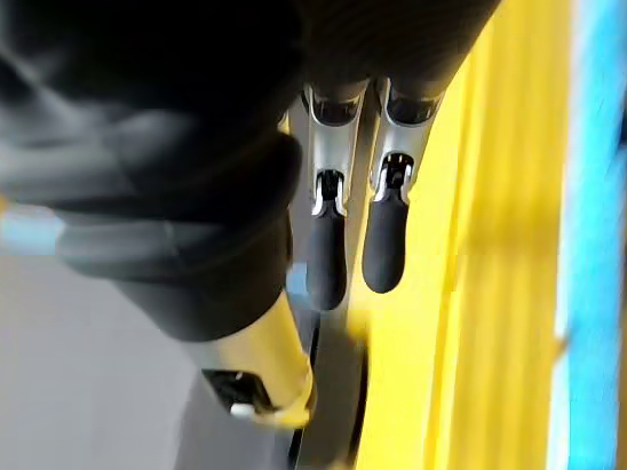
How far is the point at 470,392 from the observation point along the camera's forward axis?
15.5cm

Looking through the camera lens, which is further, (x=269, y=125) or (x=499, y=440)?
(x=499, y=440)

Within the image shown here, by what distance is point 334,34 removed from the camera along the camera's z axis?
6.6 cm

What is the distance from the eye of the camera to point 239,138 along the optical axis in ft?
0.19

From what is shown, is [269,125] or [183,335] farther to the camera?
[183,335]

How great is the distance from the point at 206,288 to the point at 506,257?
14.6cm

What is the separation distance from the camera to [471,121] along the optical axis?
0.586ft

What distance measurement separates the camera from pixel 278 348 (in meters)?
0.14

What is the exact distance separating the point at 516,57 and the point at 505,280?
117 mm

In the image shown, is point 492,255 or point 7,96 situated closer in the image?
point 7,96

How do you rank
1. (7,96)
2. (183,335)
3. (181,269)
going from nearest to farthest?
(7,96)
(181,269)
(183,335)

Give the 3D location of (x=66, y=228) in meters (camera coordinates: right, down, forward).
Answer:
(-0.051, -0.001, 0.070)

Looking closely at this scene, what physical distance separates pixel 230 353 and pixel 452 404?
102 mm

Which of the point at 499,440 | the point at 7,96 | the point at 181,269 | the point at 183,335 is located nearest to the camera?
the point at 7,96

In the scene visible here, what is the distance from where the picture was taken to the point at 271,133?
0.06 m

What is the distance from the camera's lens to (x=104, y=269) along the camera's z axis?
0.241 feet

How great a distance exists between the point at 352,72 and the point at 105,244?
0.06 metres

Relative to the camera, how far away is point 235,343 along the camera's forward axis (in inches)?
4.68

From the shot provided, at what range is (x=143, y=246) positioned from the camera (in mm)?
68

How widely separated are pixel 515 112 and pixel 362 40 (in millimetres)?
150

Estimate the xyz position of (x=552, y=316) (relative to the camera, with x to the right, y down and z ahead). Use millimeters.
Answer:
(112, 39, 167)

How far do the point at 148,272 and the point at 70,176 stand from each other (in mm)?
26

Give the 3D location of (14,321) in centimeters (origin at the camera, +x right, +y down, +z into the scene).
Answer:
(-76.7, 22.3, 85.0)
